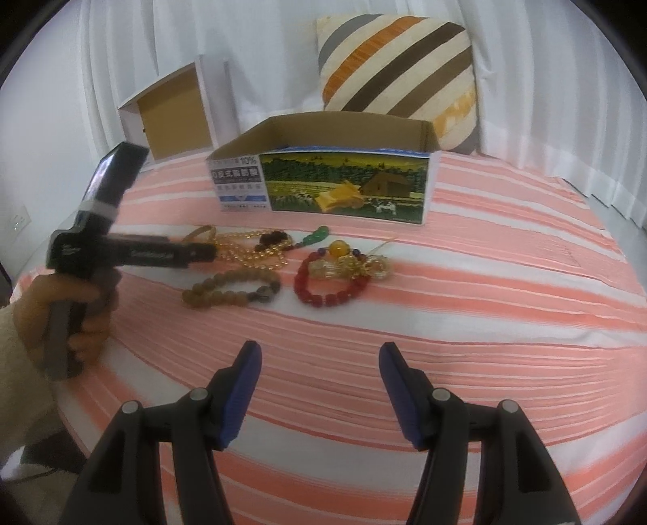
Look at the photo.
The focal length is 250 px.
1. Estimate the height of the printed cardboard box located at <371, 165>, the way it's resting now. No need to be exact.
Its top is 0.08 metres up.
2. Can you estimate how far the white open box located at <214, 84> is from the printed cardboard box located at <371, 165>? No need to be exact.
approx 0.59 metres
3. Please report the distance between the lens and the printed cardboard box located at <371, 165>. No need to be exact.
0.22 metres.
